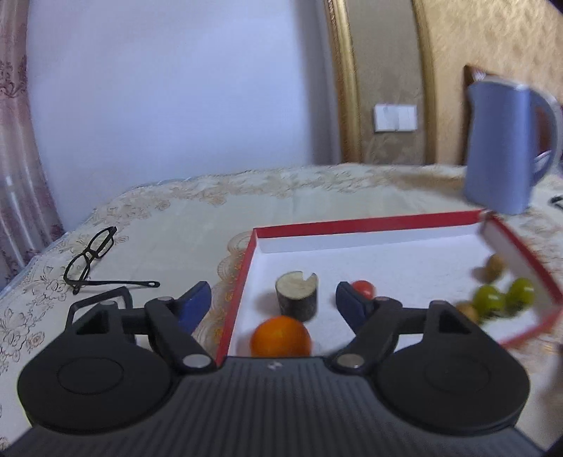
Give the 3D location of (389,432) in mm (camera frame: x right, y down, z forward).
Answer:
(22, 41, 35)

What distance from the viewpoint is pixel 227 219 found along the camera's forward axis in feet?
1.359

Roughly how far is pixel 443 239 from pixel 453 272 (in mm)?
63

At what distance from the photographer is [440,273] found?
234 millimetres

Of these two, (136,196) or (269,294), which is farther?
(136,196)

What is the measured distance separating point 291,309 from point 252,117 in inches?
30.36

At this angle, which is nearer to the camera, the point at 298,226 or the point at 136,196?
the point at 298,226

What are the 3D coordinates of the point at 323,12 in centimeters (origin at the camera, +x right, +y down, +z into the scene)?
(15.5, -68.4, 63.8)

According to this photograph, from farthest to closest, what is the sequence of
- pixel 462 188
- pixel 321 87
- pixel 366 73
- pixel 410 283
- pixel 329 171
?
1. pixel 321 87
2. pixel 366 73
3. pixel 329 171
4. pixel 462 188
5. pixel 410 283

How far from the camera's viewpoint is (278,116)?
84.5cm

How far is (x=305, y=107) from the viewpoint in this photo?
83.8cm

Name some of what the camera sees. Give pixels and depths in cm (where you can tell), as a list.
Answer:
- red tray [366,221]: 28.9 cm
- orange fruit [280,337]: 16.1 cm
- red cherry tomato [363,287]

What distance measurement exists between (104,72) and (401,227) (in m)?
1.043

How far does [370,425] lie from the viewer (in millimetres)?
38

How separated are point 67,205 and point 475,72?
1826 millimetres

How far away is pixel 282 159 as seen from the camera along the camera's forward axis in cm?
90.6

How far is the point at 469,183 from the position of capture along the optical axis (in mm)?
380

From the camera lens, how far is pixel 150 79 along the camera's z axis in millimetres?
740
